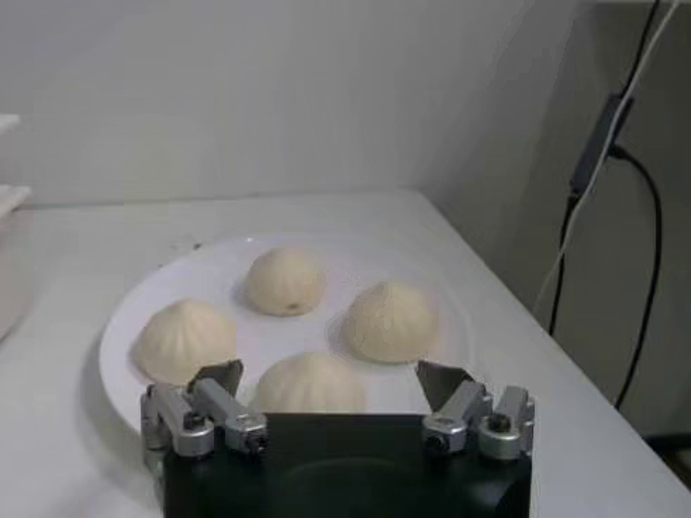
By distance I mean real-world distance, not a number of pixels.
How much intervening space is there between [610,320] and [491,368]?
67.2 centimetres

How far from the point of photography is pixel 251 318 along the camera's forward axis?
0.451 meters

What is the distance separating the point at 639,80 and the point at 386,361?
62.4cm

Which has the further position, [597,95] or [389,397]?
[597,95]

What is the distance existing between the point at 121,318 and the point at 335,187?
406 mm

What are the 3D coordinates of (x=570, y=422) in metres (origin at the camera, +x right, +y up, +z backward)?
(0.178, -0.131, -0.380)

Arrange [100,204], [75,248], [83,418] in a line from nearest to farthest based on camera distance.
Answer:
[83,418] → [75,248] → [100,204]

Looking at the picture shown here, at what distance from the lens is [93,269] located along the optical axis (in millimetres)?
525

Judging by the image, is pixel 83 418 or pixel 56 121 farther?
pixel 56 121

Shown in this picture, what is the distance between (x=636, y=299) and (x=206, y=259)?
2.798 ft

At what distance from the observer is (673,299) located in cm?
89.9

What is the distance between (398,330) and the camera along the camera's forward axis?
0.374 metres

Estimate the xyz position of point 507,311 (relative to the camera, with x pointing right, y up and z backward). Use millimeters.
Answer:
(173, -57, -510)

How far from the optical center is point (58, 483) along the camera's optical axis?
0.292m

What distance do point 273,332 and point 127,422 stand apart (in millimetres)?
159

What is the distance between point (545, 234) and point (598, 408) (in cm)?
50.0

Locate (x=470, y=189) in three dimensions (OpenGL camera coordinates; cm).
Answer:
(20.3, 11.4, -77.5)

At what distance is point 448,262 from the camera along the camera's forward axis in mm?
605

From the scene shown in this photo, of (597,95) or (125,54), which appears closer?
(125,54)

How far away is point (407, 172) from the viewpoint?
73.5 cm

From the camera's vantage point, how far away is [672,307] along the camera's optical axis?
90.0 centimetres

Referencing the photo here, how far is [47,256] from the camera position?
0.543 metres

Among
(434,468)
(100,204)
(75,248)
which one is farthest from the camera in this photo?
(100,204)
